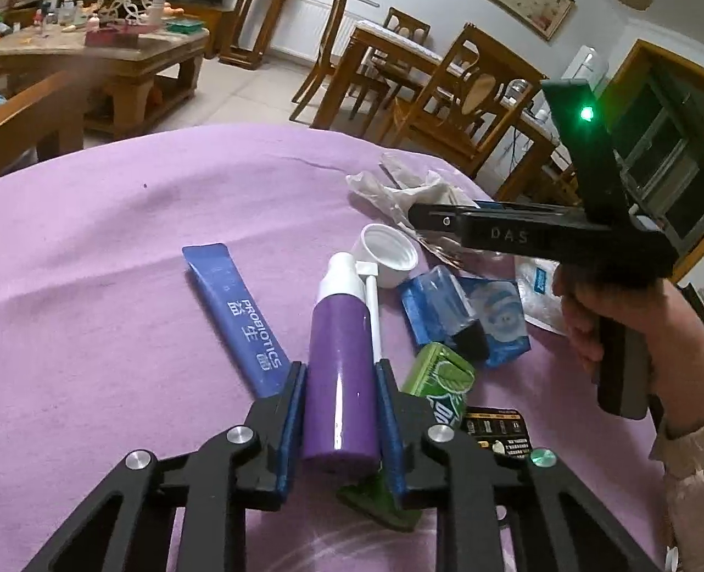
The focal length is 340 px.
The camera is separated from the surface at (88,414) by 3.4 in.
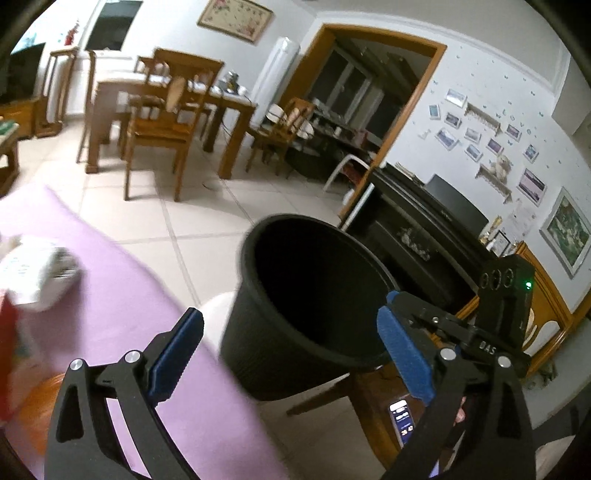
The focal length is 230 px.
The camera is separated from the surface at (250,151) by 118.4 in.
